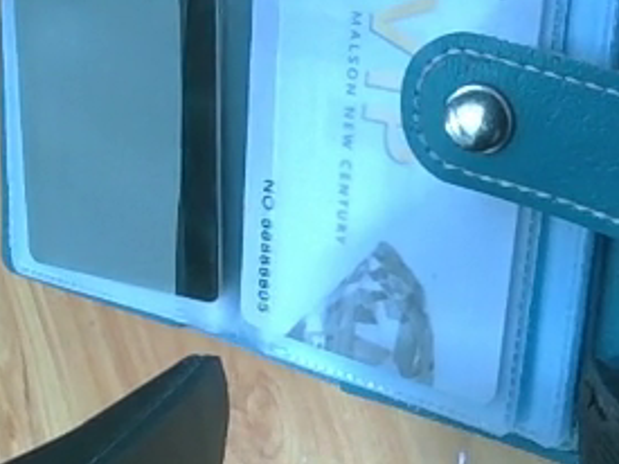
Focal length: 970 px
(1) Which one's further back, pixel (73, 12) or pixel (341, 167)?
Solution: pixel (73, 12)
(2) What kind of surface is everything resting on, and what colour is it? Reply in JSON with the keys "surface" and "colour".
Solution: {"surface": "wood-grain surface", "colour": "light brown"}
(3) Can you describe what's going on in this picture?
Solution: A teal card holder lies open on a wood-grain surface, with cards tucked into its clear plastic sleeves. One is a pale VIP card with a diamond picture, and beside it is a grey card with a black stripe. A stitched strap with a shiny metal snap reaches in from the right, and dark gripper parts show at the lower edges.
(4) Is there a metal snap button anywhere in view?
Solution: Yes, on the teal strap.
(5) For this image, determine the depth of the snap strap at pixel (566, 134). (in centimetres) Leave out the unit.
Solution: 12.3
